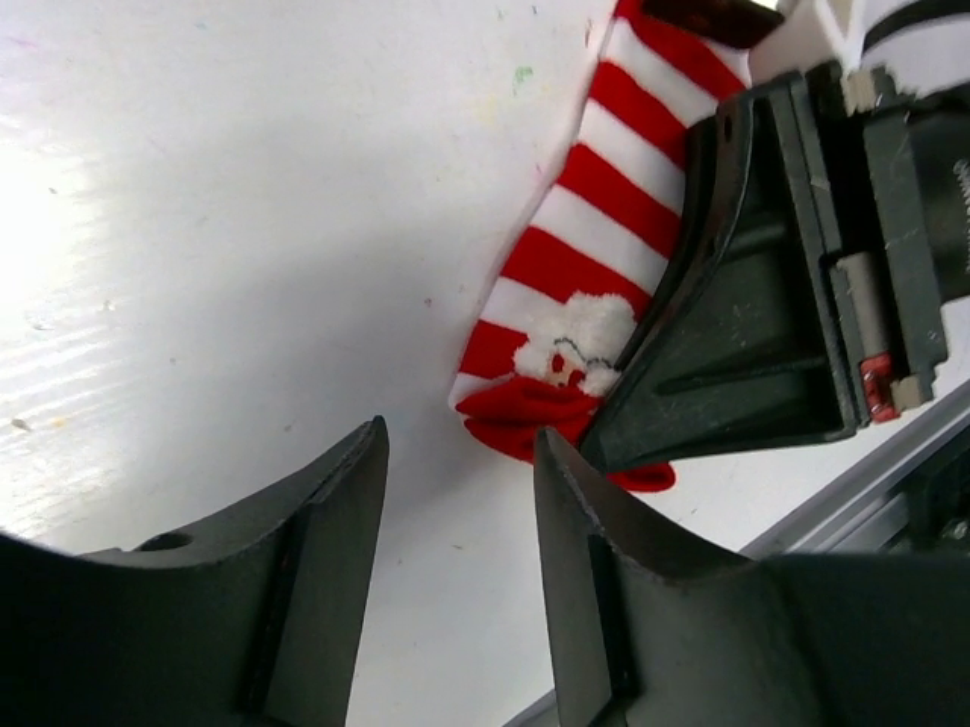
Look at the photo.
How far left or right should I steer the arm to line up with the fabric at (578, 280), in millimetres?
right by 38 millimeters
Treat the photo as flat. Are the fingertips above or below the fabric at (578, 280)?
below
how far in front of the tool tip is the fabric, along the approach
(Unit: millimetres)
74 millimeters
